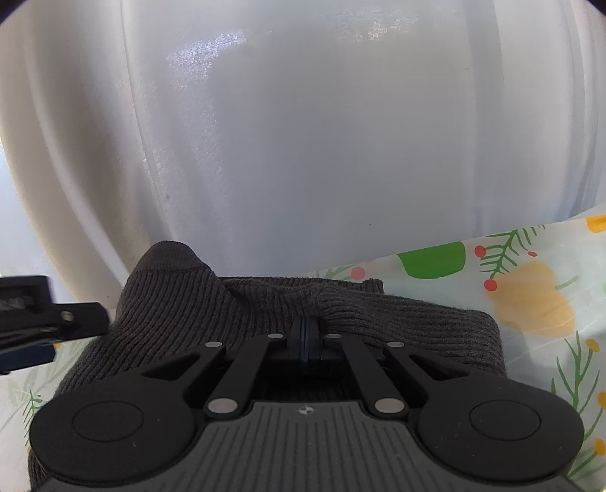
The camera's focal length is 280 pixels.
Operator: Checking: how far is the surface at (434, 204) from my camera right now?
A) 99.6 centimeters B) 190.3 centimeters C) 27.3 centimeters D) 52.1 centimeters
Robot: C
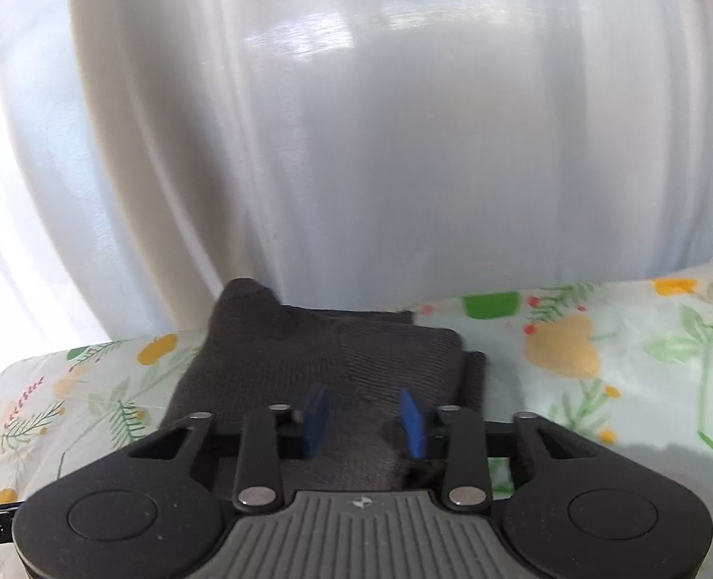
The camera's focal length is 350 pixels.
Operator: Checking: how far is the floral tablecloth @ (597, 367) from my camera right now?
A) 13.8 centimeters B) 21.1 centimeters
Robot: B
